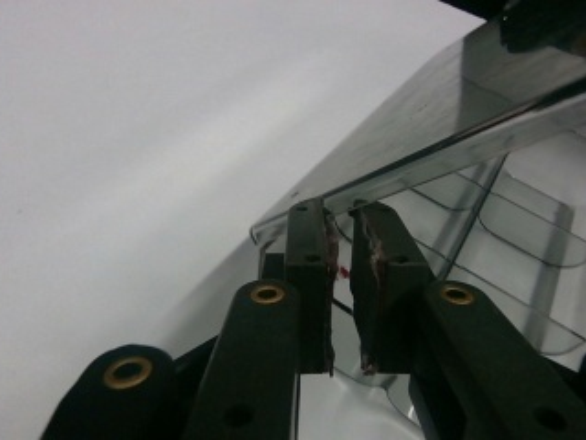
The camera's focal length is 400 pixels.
In the real scene, the surface at x=21, y=301 and the surface at x=577, y=277 are separated by 26.5 cm, point to point.
The camera is separated from the surface at x=154, y=32 by 30.7 cm.
The camera depth at the surface at x=577, y=277 is 20.6 cm.
Of the surface at x=158, y=213 and the surface at x=319, y=407, the shallower in depth is the surface at x=319, y=407.
